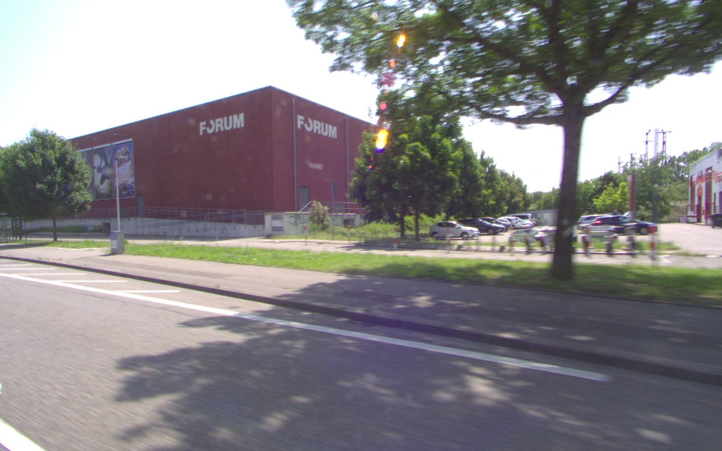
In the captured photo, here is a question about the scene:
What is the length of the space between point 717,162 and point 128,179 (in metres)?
65.7

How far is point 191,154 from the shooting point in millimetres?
38930

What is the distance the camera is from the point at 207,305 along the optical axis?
7853 mm

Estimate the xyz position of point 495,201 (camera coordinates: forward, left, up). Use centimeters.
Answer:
(4880, -1638, 285)

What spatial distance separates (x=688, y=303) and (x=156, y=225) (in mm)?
42052

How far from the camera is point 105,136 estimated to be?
47734 mm

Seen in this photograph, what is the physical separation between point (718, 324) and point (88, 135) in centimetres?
6077

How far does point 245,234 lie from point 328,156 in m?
13.1

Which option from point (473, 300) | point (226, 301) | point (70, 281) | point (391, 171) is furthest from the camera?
point (391, 171)

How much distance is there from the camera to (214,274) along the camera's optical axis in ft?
37.4

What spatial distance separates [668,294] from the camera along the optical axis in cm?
699

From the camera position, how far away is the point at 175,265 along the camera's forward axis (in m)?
13.8

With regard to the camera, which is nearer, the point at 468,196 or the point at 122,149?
the point at 468,196

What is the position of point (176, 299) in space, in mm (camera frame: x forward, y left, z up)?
(8407, 3970, -1537)

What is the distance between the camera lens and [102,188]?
159 feet

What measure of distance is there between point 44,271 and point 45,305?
296 inches

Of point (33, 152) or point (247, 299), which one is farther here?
point (33, 152)

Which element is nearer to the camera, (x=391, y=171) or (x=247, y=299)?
(x=247, y=299)

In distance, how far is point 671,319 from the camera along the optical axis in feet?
19.2

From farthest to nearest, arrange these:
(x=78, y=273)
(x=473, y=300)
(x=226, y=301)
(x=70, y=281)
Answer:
(x=78, y=273) > (x=70, y=281) > (x=226, y=301) > (x=473, y=300)

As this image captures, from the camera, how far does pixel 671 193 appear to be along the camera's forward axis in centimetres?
6281

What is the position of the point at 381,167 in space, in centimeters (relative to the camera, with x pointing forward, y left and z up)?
(2438, -126, 343)

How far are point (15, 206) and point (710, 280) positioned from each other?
43.9 meters
